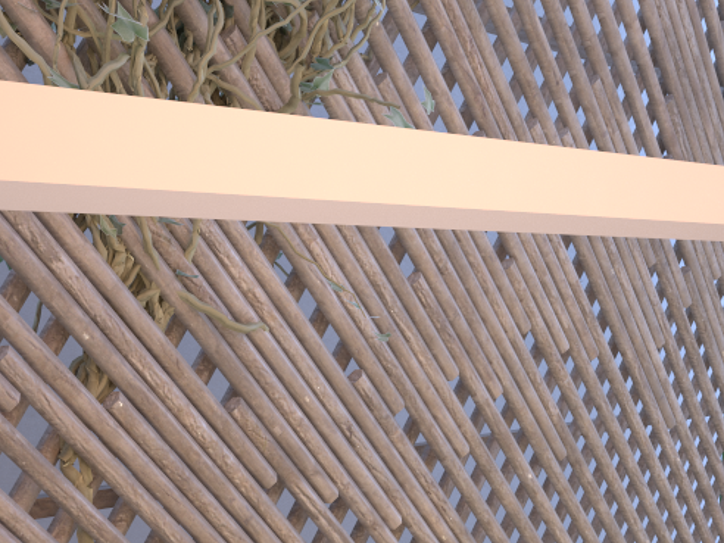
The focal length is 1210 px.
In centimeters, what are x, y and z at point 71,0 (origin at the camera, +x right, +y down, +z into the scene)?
(-37, -31, 187)

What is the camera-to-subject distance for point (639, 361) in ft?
10.1

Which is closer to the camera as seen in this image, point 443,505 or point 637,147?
point 443,505

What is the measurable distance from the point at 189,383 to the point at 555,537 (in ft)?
3.74

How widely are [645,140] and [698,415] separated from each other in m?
0.67

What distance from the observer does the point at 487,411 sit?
2572 millimetres

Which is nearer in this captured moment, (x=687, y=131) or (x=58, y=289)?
(x=58, y=289)

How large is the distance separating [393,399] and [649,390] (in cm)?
98

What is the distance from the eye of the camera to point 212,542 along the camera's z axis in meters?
1.95

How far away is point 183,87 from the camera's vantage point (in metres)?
2.03

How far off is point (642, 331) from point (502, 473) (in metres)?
0.56

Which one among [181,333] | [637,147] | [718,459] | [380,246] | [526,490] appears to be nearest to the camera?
[181,333]

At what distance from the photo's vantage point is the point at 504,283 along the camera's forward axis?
104 inches

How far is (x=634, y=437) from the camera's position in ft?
10.1

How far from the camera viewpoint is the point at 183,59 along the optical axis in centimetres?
203

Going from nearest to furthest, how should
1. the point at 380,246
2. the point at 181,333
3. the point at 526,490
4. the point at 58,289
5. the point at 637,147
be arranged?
the point at 58,289, the point at 181,333, the point at 380,246, the point at 526,490, the point at 637,147

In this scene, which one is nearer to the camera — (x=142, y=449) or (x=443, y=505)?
(x=142, y=449)

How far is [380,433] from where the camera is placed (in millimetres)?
2294

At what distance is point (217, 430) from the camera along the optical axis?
6.59 feet

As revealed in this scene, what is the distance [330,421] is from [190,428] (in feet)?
1.04

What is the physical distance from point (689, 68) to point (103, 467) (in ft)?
6.37

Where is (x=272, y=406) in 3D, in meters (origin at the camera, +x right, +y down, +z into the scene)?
(-0.15, 0.20, 2.09)

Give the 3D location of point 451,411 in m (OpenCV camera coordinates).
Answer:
(0.17, 0.24, 2.48)
